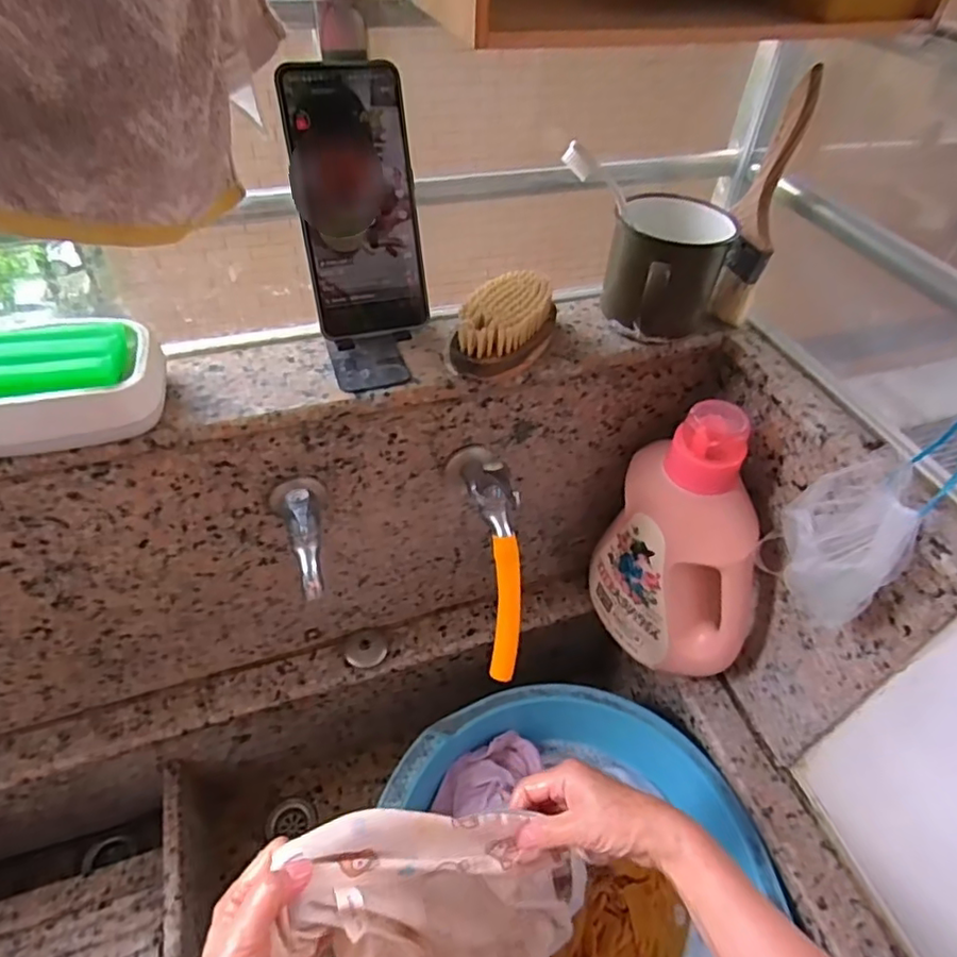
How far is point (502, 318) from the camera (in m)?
0.476
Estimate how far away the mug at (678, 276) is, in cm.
51.6
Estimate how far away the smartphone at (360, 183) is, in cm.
41.1
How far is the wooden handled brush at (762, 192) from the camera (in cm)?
51.2
